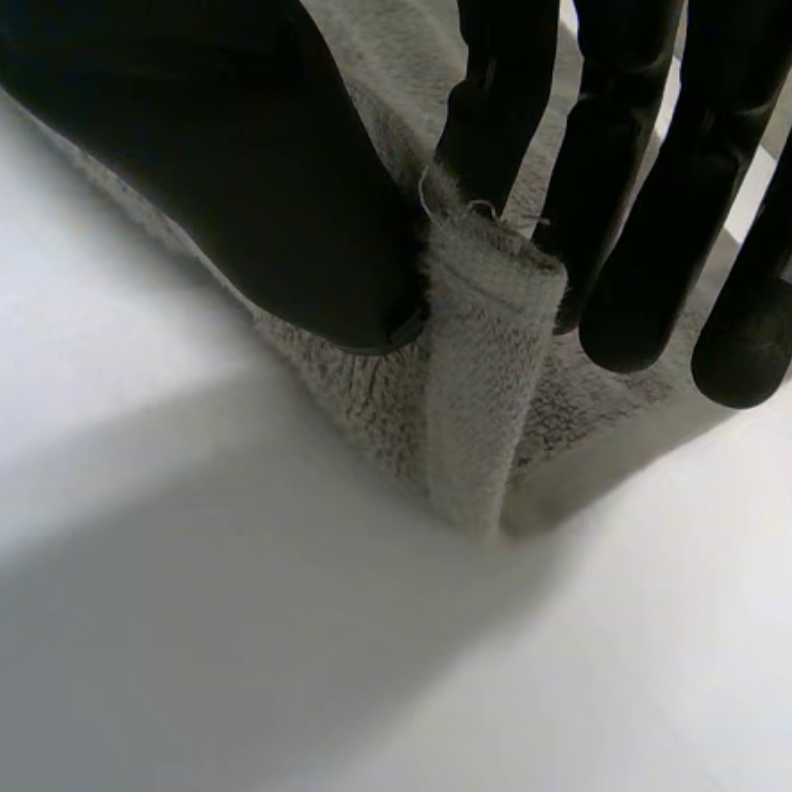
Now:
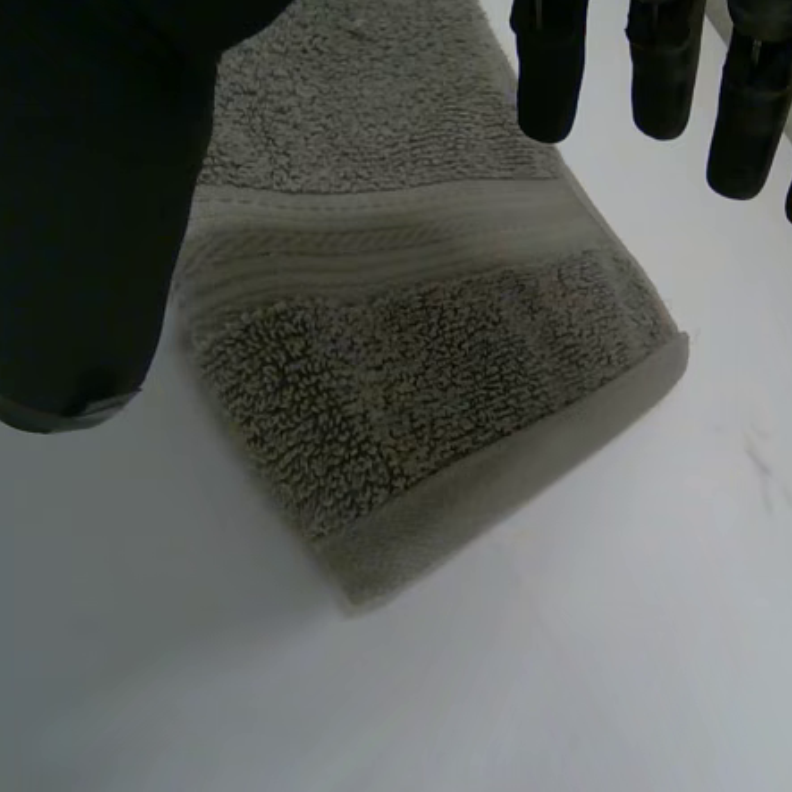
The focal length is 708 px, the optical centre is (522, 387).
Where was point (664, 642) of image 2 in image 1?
out of view
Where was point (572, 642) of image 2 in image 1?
[707, 747]
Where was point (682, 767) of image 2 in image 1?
out of view
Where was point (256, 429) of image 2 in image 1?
moved
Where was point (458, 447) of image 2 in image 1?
moved
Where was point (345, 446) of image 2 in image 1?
moved
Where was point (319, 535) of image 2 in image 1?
moved
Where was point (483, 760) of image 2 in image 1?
out of view
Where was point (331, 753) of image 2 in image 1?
out of view
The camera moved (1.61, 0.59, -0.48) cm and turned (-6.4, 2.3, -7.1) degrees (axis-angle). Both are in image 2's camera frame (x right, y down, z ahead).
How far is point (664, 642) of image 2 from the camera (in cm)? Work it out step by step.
In image 1: out of view, so can't triangulate
Depth by eye ≈ 22.6 cm
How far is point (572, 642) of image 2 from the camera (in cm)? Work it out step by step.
In image 1: (707, 747)
Lens distortion: small
With the camera's turn undone = (707, 747) rotated by (6.4, -2.3, 7.1) degrees = (630, 667)
Shift in x = 630 - 572 = 58 px
Pixels from centre = 630 - 522 = 108 px
Depth = (focal length * move right - pixels from centre * move ahead) / shift = (708 * 1.61 - 108 * (-0.48)) / 58 = (1139.88 - (-51.84)) / 58 = 1191.72 / 58 = 20.5 cm
